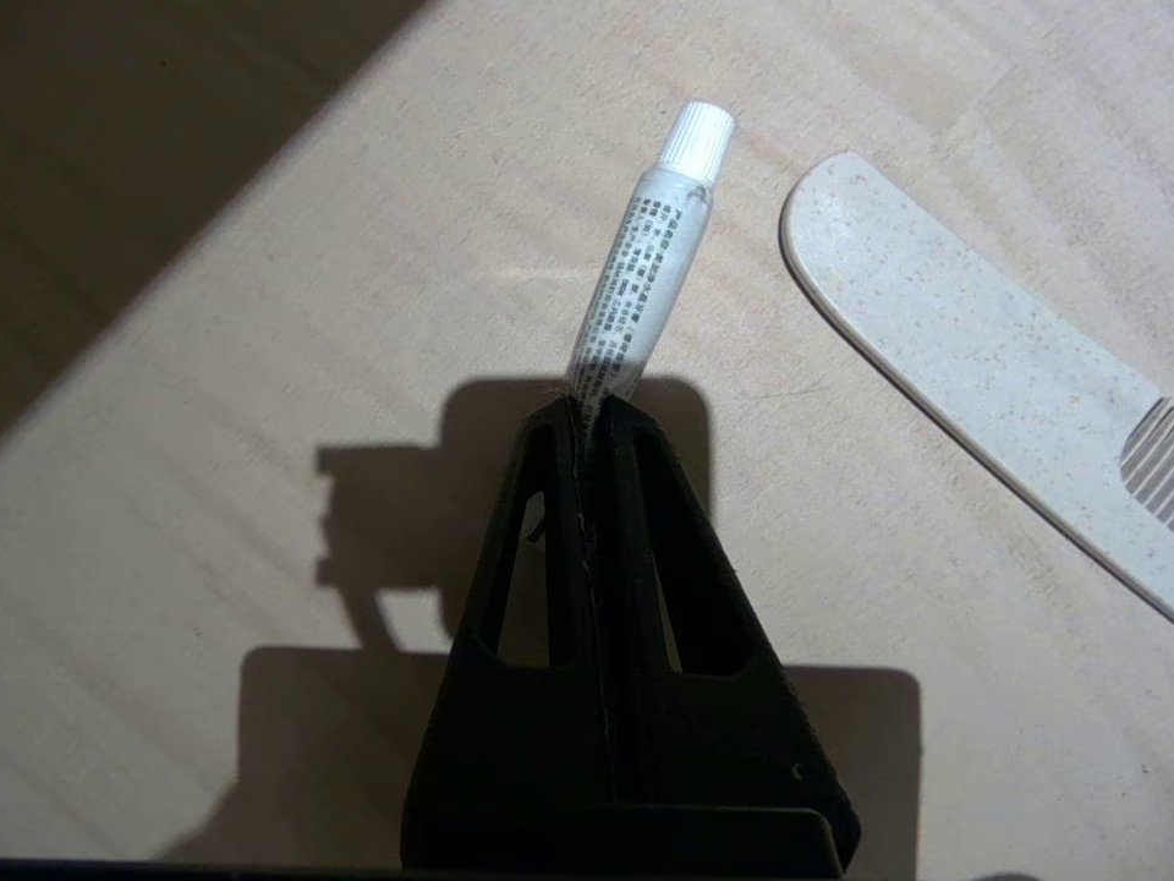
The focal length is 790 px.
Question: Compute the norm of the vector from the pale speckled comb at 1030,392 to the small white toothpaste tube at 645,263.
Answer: The actual distance between the pale speckled comb at 1030,392 and the small white toothpaste tube at 645,263 is close to 6.3 centimetres.

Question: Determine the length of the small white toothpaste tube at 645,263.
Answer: Measured along its longest side, the small white toothpaste tube at 645,263 is about 5.0 centimetres.

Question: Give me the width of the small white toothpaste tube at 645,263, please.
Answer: The estimated width of the small white toothpaste tube at 645,263 is 1.2 centimetres.

